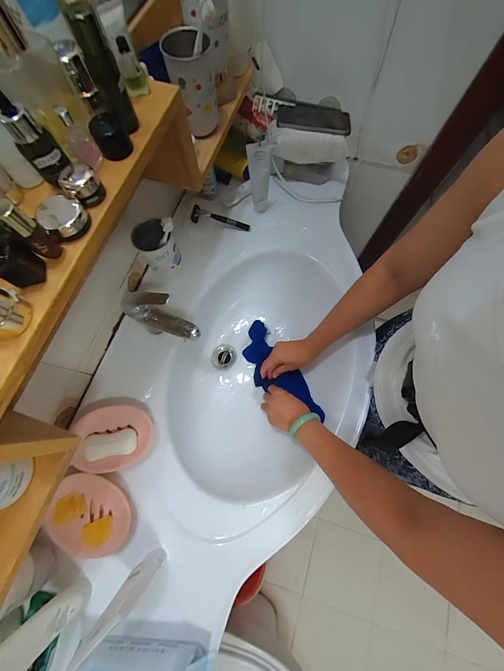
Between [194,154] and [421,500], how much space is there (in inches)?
23.05

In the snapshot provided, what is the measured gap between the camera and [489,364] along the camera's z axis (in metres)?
0.204

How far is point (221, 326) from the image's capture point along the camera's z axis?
0.701 metres

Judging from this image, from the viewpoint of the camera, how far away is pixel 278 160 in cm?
63.0

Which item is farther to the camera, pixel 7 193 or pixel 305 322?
pixel 305 322

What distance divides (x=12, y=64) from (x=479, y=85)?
752mm

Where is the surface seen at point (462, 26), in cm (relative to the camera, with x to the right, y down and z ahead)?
(38.3, -56.2, 47.9)

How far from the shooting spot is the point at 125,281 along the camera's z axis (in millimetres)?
554

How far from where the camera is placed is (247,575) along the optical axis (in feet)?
1.482

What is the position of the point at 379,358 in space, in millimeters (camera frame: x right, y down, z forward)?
(234, 43, 484)

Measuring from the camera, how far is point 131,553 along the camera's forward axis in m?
0.455

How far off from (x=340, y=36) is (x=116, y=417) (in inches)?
35.92

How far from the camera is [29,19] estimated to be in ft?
0.810

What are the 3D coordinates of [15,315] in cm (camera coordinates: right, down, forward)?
(-20.8, -1.8, 23.2)

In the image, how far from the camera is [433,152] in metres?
0.645

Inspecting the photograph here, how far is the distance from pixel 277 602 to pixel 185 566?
3.546ft

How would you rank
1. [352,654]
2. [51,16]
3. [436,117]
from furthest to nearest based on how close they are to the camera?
[352,654] → [436,117] → [51,16]

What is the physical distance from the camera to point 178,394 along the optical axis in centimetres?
63.6

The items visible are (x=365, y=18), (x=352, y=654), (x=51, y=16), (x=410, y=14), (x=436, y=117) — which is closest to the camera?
(x=51, y=16)

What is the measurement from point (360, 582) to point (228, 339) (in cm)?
138.8

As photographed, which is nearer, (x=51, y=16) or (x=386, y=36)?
(x=51, y=16)

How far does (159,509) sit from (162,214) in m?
0.651

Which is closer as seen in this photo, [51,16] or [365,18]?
[51,16]
